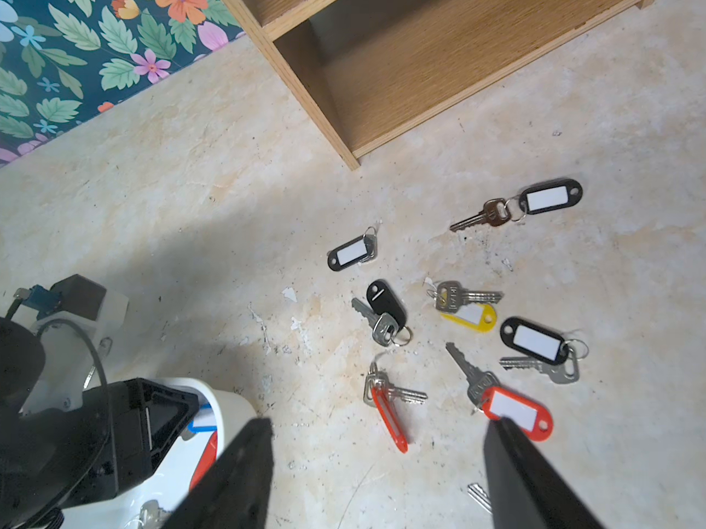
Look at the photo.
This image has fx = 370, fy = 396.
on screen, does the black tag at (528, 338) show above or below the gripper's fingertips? In the photo, the black tag at (528, 338) is above the gripper's fingertips.
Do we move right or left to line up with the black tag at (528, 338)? Pretty sure it's right.
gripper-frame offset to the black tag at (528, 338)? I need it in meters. Move 0.12 m right, 0.10 m down and 0.15 m forward.
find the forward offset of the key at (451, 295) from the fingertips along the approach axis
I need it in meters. Around 0.19 m forward.
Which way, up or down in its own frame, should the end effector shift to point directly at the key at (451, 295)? In the end effector's frame, pointing straight at the key at (451, 295) requires the gripper to move down.
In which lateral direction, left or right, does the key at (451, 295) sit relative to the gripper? From what I can see, right.
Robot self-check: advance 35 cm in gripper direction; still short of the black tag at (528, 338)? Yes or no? No.
